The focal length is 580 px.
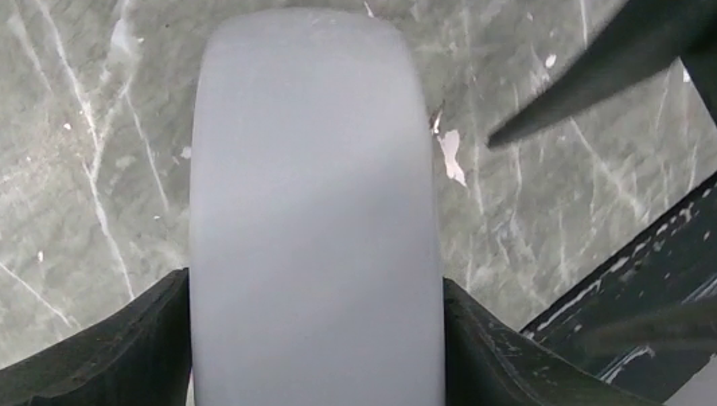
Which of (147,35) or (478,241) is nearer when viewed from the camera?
(147,35)

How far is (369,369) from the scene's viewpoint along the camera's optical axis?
112 millimetres

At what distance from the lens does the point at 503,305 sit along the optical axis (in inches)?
14.16

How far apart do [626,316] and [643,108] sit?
138mm

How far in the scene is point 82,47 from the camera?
0.857 ft

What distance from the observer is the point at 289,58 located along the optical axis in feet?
0.405

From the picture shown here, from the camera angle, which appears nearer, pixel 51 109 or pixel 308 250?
pixel 308 250

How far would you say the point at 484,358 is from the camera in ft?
0.321

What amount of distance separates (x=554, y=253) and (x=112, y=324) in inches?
12.30

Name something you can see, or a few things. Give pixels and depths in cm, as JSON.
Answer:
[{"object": "metronome", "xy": [312, 257], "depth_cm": 11.1}]

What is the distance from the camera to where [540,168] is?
354 mm

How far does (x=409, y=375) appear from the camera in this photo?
0.373 ft

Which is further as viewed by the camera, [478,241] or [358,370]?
[478,241]

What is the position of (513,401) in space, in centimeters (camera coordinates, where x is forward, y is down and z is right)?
(8.2, 2.8, 2.2)

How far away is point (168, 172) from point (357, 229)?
19.4 cm

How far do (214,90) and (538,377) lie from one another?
80 mm

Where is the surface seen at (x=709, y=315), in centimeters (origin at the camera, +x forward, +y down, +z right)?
(18.0, 3.5, 10.8)

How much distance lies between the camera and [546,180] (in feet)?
1.170
